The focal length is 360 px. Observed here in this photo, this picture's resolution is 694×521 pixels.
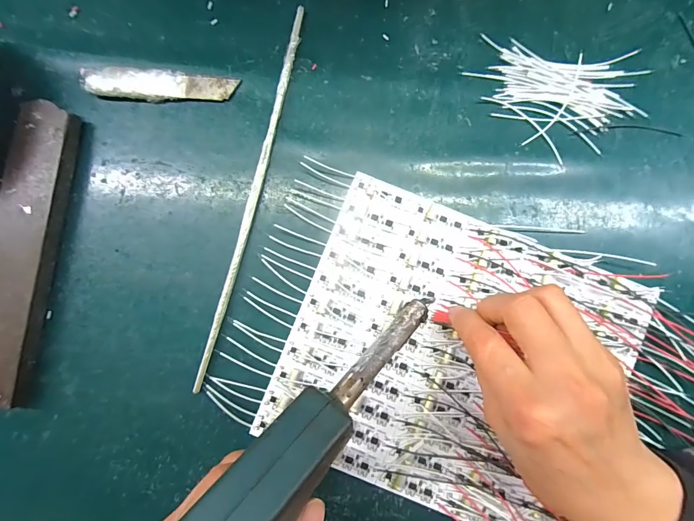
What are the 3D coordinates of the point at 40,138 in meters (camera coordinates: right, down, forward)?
(-0.199, -0.079, 0.234)

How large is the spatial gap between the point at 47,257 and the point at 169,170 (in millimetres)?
98

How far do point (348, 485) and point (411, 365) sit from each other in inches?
3.63

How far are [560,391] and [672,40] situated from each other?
0.948 ft

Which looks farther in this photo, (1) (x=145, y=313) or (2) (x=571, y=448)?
(1) (x=145, y=313)

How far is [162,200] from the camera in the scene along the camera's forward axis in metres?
0.251

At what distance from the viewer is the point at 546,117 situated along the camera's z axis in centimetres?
26.3

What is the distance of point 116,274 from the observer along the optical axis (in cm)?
25.1

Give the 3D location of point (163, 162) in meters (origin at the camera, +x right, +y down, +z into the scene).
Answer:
(-0.130, -0.070, 0.255)

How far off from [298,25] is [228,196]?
0.434ft

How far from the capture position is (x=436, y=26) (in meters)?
0.267

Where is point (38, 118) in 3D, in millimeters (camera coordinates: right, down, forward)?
(-201, -92, 234)

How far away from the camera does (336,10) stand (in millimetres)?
265

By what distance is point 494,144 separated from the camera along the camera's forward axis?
0.858ft

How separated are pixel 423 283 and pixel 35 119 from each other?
27.9 centimetres

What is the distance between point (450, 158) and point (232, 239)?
0.166 meters

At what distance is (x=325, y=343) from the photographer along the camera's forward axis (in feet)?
0.821

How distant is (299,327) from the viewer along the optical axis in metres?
0.249

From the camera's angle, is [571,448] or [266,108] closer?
[571,448]

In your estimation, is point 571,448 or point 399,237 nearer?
point 571,448

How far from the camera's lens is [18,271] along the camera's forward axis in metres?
0.229
